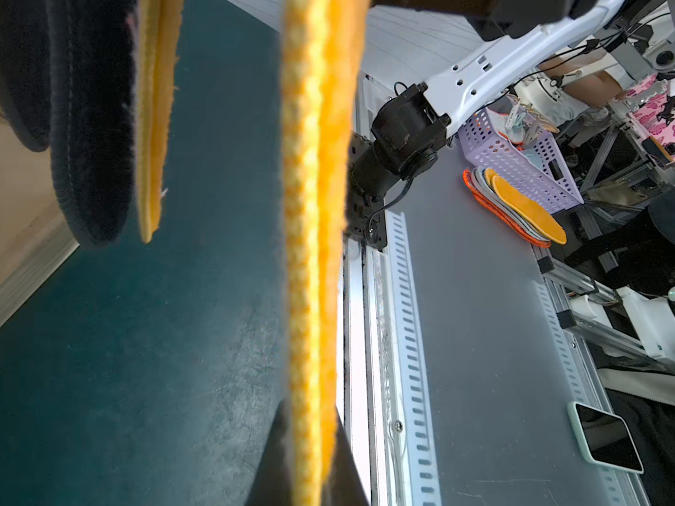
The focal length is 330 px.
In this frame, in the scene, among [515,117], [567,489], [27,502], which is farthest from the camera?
[515,117]

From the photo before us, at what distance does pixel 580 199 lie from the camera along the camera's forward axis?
2.636 feet

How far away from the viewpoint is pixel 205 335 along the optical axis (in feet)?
0.920

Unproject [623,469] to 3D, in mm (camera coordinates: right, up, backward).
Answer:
(418, -298, -539)

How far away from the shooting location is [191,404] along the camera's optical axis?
255 mm

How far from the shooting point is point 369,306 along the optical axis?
0.403 m

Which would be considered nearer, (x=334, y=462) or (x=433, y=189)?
(x=334, y=462)

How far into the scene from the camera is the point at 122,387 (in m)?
0.233

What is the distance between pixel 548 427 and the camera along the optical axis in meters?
0.497

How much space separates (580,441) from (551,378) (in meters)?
0.081

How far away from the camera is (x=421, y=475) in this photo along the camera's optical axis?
348 mm

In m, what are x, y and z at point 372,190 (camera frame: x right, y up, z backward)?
(0.046, 0.083, -0.461)

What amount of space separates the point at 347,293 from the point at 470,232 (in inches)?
12.96

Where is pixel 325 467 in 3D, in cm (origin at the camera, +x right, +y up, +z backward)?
(-0.3, -3.8, -6.4)

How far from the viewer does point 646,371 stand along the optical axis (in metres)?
0.808

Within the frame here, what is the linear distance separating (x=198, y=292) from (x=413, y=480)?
27.0 cm

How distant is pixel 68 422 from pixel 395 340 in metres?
0.314

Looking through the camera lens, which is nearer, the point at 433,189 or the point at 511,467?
the point at 511,467

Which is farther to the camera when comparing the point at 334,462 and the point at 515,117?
the point at 515,117

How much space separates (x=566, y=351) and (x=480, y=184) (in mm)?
315

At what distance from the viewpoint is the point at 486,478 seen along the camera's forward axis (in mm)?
393

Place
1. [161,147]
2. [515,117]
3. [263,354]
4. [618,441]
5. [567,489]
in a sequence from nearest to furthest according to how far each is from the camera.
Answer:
[161,147]
[263,354]
[567,489]
[618,441]
[515,117]

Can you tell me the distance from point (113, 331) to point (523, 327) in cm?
58.5
